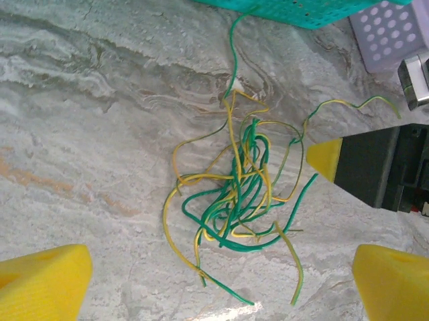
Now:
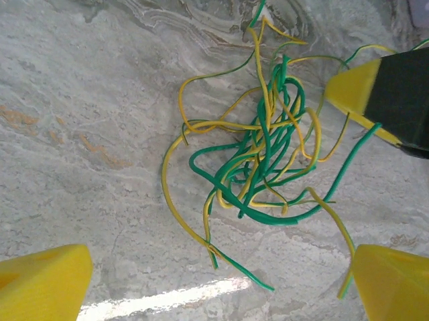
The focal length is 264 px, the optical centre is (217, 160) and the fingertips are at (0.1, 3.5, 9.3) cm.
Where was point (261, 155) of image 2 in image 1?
[236, 199]
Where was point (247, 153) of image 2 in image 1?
[226, 197]
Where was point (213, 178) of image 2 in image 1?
[198, 219]
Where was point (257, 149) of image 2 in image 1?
[234, 193]
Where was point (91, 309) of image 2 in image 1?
out of view
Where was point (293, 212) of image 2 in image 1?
[265, 240]
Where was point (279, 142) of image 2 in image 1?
[253, 185]
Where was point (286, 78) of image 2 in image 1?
[256, 136]
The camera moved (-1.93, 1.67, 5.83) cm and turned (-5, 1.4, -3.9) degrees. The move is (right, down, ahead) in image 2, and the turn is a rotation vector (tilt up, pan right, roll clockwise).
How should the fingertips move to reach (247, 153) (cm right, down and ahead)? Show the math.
Same point in image 1: (226, 197)
Lens distortion: small
Corrected for the turn = (226, 197) rotated by (5, -1.4, 3.9) degrees = (218, 174)
Disparity in x = 218 - 247 = -29 px
Pixels from centre = 218 - 217 = 1 px
Depth = (focal length * move right - pixels from centre * move ahead) / disparity = (264 * (-1.93) - 1 * 5.83) / (-29) = (-509.52 - 5.83) / (-29) = -515.35 / (-29) = 17.8 cm
Right of the camera = (x - centre x) * depth / focal length = (247 - 217) * 17.8 / 264 = 2.0 cm
Down from the camera = (y - centre y) * depth / focal length = (153 - 160) * 17.8 / 264 = -0.5 cm
Offset = (right, down, depth) - fingertips = (2.0, -0.5, 17.8) - (0.1, 3.5, 9.3) = (1.9, -4.0, 8.5) cm
Would closing now pinch that exact spot? no
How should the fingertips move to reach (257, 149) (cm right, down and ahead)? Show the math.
Same point in image 1: (234, 193)
Lens distortion: small
Corrected for the turn = (234, 193) rotated by (5, -1.4, 3.9) degrees = (226, 171)
Disparity in x = 226 - 257 = -31 px
Pixels from centre = 226 - 217 = 9 px
Depth = (focal length * move right - pixels from centre * move ahead) / disparity = (264 * (-1.93) - 9 * 5.83) / (-31) = (-509.52 - 52.47) / (-31) = -561.99 / (-31) = 18.1 cm
Right of the camera = (x - centre x) * depth / focal length = (257 - 217) * 18.1 / 264 = 2.7 cm
Down from the camera = (y - centre y) * depth / focal length = (149 - 160) * 18.1 / 264 = -0.8 cm
Offset = (right, down, depth) - fingertips = (2.7, -0.8, 18.1) - (0.1, 3.5, 9.3) = (2.6, -4.3, 8.8) cm
Would closing now pinch that exact spot? no
